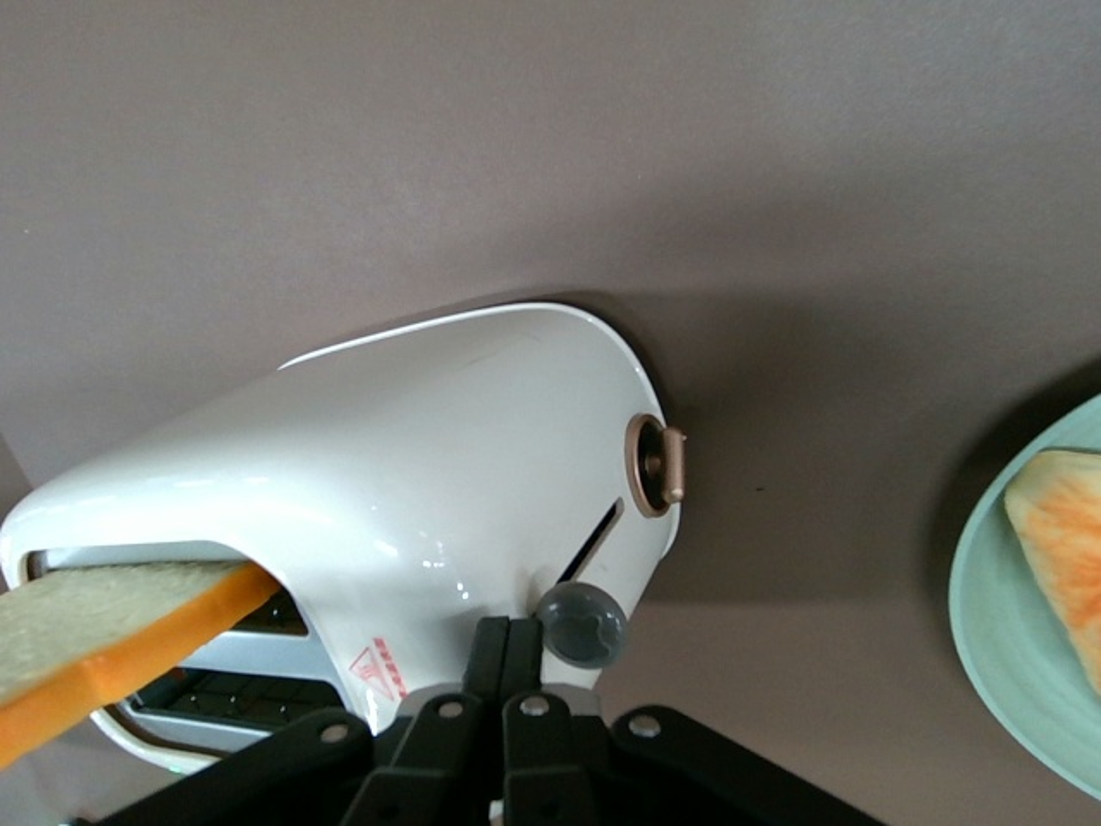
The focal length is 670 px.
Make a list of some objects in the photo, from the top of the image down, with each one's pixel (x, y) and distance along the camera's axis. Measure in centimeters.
- white toaster: [406, 487]; 16.4 cm
- bread slice: [1053, 505]; 20.6 cm
- bread slice: [81, 641]; 17.4 cm
- light green plate: [1012, 647]; 25.3 cm

